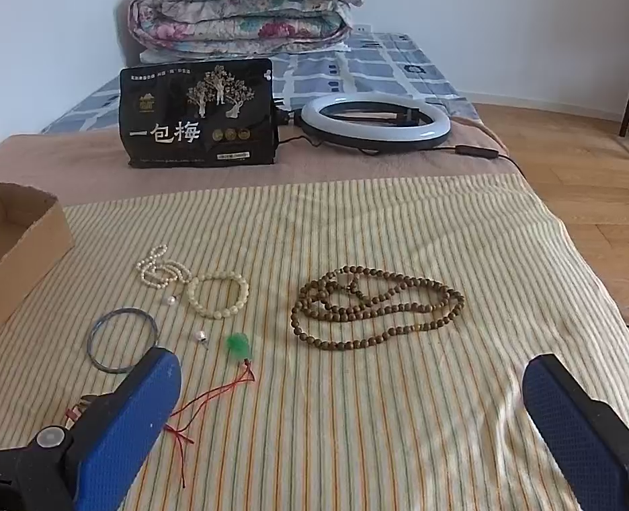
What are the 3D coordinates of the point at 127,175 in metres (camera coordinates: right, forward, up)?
(-0.284, 0.571, 0.116)

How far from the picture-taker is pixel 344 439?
0.269 m

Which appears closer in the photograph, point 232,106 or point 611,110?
point 232,106

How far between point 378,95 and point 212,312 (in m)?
0.583

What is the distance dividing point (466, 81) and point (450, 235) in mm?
1544

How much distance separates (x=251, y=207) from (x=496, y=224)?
0.289 meters

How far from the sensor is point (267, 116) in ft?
1.766

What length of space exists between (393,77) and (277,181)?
2.067ft

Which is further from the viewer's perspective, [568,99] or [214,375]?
[568,99]

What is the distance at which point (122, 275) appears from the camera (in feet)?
1.308

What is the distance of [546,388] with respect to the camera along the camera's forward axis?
86 mm

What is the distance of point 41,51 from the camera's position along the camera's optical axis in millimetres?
754

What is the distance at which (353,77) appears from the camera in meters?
0.959

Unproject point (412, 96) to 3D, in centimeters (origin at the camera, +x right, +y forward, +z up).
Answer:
(21.4, 85.3, 35.2)

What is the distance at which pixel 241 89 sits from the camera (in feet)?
1.751

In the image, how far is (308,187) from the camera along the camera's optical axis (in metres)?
0.514

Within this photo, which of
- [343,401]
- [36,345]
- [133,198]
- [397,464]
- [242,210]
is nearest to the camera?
[397,464]

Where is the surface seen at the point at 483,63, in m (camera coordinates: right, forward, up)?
(0.750, 1.603, 0.859)

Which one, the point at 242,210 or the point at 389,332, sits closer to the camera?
the point at 389,332

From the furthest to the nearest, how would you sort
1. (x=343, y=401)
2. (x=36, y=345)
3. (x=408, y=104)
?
(x=408, y=104)
(x=36, y=345)
(x=343, y=401)

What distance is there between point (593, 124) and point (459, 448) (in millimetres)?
1988

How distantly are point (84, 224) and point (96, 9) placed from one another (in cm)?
90.2

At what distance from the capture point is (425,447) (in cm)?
25.8
